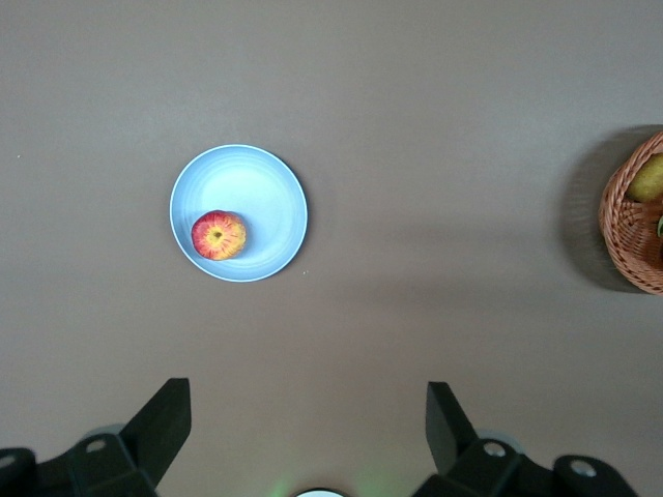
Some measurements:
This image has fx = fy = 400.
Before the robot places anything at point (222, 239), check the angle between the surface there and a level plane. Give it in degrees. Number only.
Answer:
7
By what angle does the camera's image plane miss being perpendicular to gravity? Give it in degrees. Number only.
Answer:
11
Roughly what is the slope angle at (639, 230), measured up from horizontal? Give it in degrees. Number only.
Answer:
4
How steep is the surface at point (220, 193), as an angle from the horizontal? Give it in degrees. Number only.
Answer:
1
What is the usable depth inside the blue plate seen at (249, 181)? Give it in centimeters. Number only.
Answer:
2.0
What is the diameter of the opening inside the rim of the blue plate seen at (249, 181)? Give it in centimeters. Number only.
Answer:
18.7
